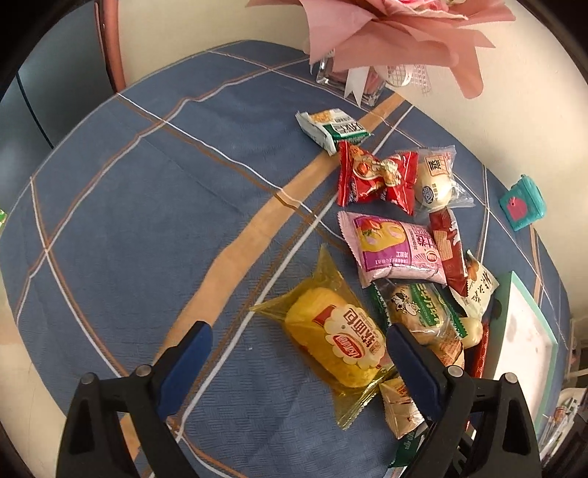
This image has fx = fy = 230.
camera-nearest of the surface at (147, 197) and the surface at (452, 208): The surface at (147, 197)
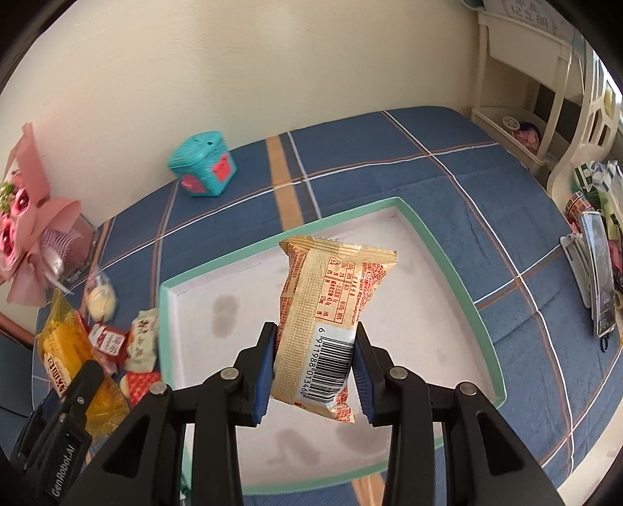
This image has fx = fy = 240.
camera-nearest of the surface at (287, 156) and the surface at (396, 183): The surface at (396, 183)
